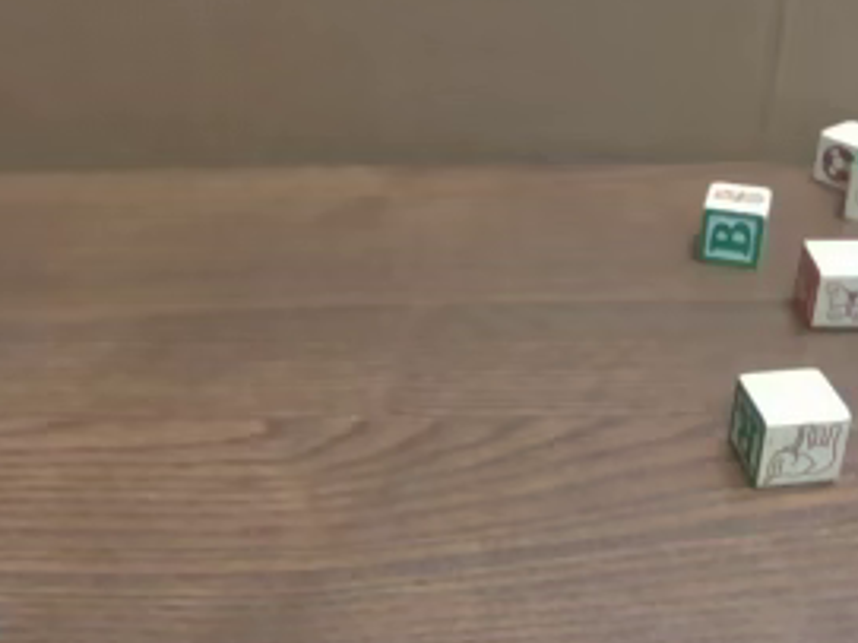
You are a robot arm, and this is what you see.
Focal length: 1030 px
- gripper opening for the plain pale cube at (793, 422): 4.2 cm
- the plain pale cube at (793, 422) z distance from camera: 34.9 cm
